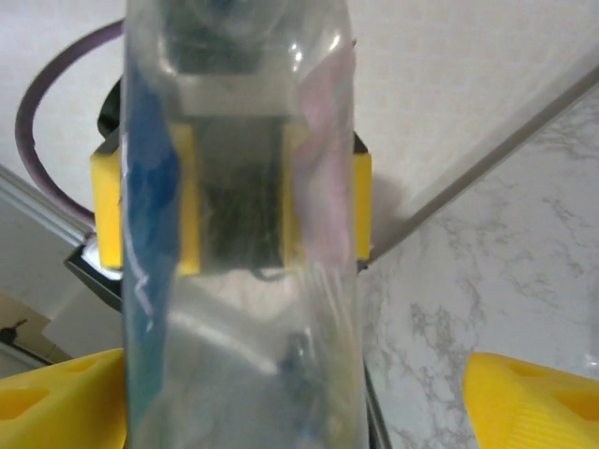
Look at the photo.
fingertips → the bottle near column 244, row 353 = 0.9 in
